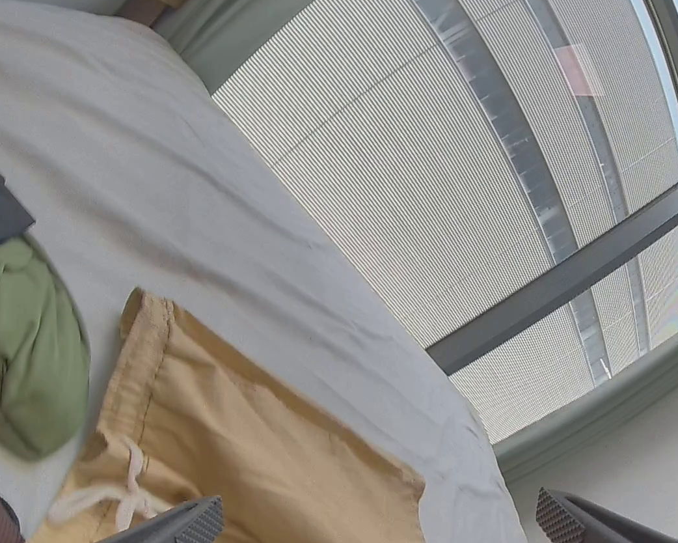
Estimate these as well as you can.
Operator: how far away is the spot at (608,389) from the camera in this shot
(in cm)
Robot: 138.1 cm from the camera.
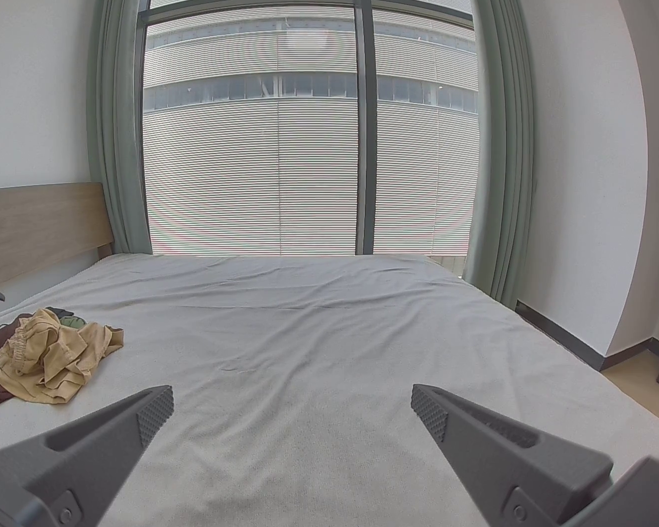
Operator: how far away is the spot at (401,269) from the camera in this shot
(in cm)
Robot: 126.9 cm from the camera.
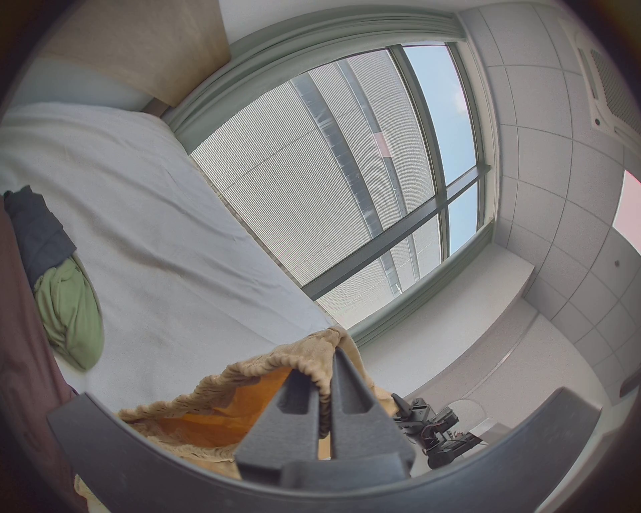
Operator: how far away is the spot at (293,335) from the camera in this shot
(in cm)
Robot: 70.5 cm from the camera.
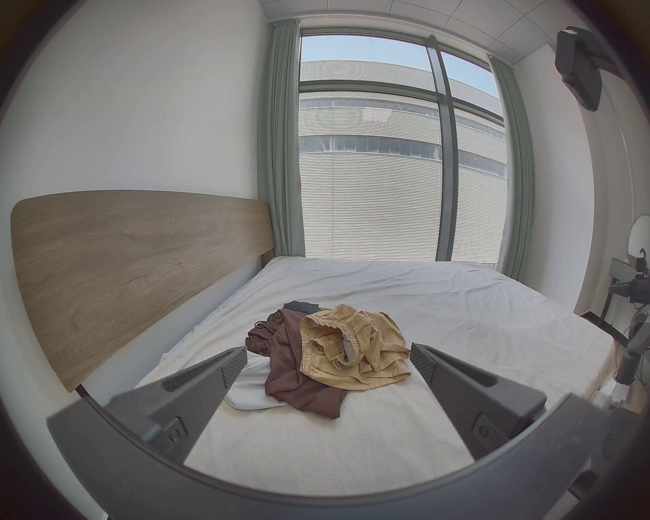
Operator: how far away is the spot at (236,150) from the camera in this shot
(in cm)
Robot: 94.3 cm from the camera.
